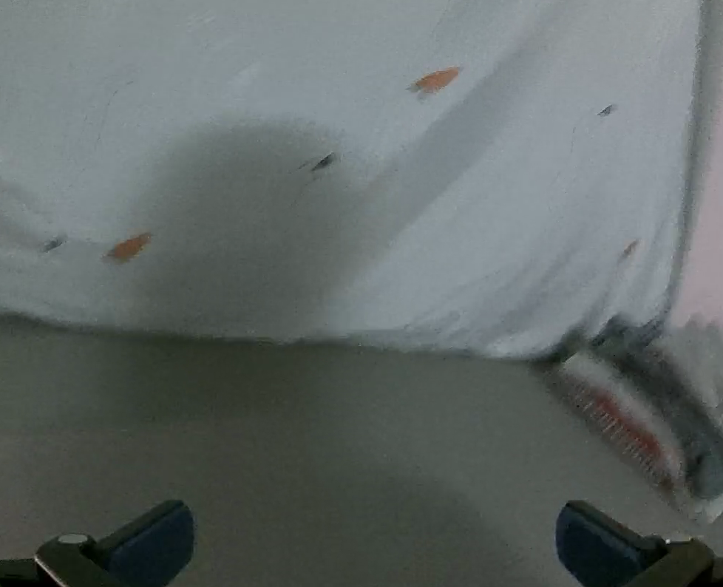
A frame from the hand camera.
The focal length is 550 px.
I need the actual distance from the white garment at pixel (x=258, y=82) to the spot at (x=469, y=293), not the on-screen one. 429 mm
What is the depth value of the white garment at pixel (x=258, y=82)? 680 mm
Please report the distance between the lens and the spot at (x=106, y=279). 733 mm
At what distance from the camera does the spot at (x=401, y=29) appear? 681 mm
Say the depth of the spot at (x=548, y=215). 798 mm
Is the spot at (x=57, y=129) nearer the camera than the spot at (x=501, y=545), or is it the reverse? the spot at (x=501, y=545)
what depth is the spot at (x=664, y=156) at 794 mm
